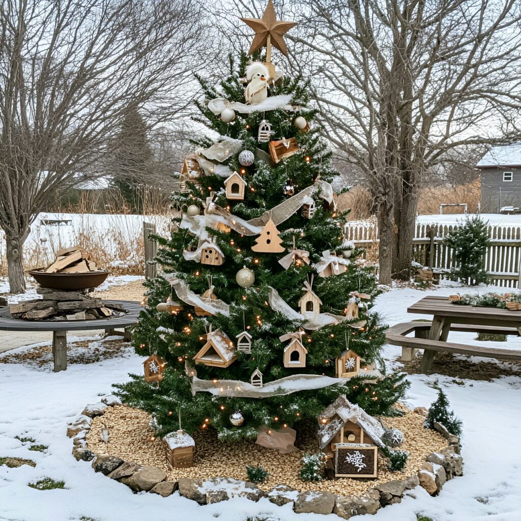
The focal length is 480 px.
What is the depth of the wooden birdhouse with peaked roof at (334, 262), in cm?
329.7
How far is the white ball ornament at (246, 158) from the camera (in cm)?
329.9
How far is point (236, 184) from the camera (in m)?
3.29
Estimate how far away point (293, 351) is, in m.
3.13
